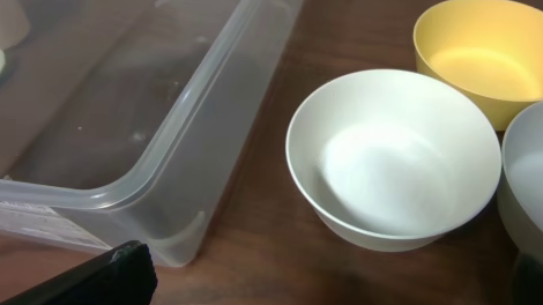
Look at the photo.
**Is a leftward sweep from the image centre the one that risks meeting the bowl seen at (393,147)?**
no

**Imagine arms parked at each side of the frame. Which arm, right or left, would need to stretch less to reach the bowl seen at (393,147)?**
right

